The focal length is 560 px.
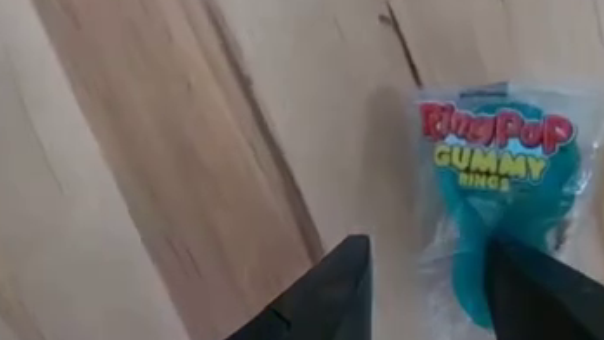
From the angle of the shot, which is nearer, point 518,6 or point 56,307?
point 518,6

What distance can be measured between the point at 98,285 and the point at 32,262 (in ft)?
0.064

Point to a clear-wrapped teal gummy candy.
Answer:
(502,203)

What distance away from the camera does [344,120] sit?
0.374 feet

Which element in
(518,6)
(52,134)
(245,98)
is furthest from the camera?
(52,134)

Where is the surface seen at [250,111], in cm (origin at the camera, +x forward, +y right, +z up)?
(12.1, -1.0, 1.2)

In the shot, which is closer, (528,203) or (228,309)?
(528,203)

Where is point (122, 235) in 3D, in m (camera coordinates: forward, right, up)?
(0.143, -0.042, -0.016)

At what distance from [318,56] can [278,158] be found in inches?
0.94

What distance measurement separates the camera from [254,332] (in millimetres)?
69

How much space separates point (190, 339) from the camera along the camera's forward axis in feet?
0.483

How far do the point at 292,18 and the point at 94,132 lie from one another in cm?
5.6

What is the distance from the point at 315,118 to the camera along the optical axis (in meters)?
0.116

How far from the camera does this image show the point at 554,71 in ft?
0.316

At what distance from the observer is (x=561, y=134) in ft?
0.314

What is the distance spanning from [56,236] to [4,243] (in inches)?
0.68

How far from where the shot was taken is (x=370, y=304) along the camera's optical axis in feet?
0.302

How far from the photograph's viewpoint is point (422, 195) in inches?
4.44
